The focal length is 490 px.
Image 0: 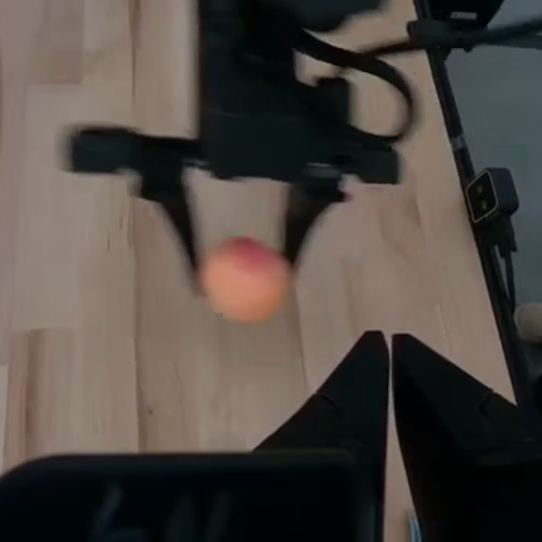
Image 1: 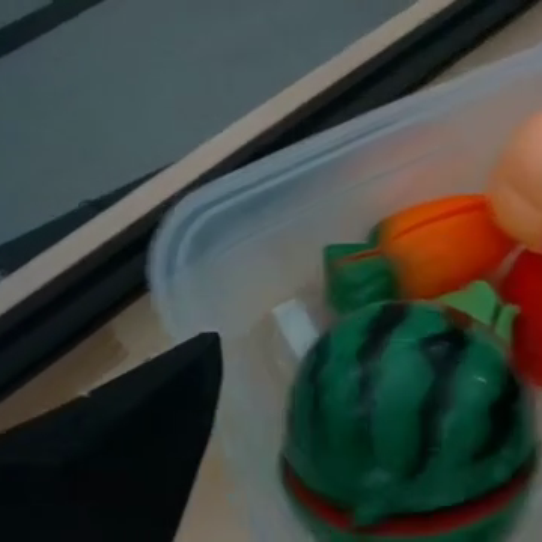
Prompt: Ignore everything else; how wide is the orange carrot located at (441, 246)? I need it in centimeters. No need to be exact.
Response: 4

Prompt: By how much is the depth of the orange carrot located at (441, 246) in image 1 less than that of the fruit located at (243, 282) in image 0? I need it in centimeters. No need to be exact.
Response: 10

